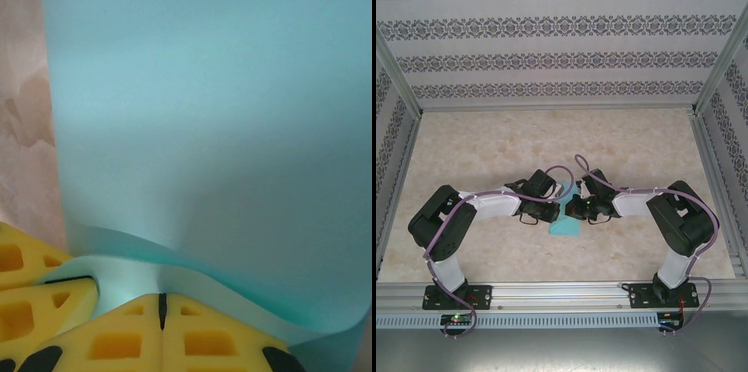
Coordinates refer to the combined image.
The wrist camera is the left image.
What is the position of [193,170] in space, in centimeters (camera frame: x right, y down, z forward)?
(0.2, -0.4, 7.9)

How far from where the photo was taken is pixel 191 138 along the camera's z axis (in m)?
0.08

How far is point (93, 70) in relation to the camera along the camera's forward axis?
0.09 m

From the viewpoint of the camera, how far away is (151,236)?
9.3 cm

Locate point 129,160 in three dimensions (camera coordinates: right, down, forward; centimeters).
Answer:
(-1.6, -0.8, 9.2)

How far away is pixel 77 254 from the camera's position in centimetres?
12.1

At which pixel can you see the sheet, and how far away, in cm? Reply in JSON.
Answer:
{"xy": [227, 115], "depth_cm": 7.1}

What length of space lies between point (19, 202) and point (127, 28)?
0.10 meters

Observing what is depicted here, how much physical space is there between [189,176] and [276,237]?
25mm

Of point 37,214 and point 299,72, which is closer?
point 299,72

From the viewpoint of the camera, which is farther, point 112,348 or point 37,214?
point 37,214

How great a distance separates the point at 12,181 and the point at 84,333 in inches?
4.10

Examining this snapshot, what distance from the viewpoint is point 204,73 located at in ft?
0.24

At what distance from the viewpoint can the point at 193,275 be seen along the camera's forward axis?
85mm

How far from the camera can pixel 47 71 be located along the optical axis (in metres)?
0.11

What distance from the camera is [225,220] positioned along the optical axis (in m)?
0.08

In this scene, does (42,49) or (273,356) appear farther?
(42,49)

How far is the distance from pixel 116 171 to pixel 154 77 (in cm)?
3.1
